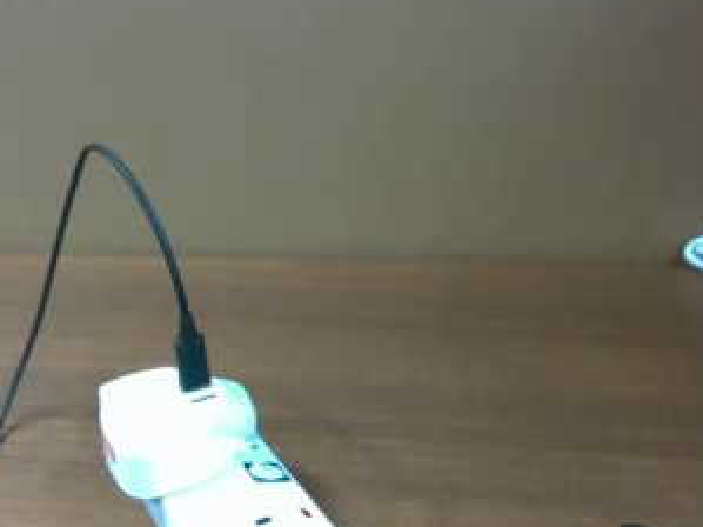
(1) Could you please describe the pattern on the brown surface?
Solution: The brown surface has a wood-grain pattern of streaks running across it.
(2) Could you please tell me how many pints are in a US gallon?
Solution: There are 8 US pints in a US gallon.
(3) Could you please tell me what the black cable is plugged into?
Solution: The black cable is plugged into a white adapter.
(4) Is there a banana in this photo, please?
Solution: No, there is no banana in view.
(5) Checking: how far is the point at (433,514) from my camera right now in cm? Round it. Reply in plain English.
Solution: 37 centimeters or so.
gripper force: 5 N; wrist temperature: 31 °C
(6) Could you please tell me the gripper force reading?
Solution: The gripper force reading is 5 N.
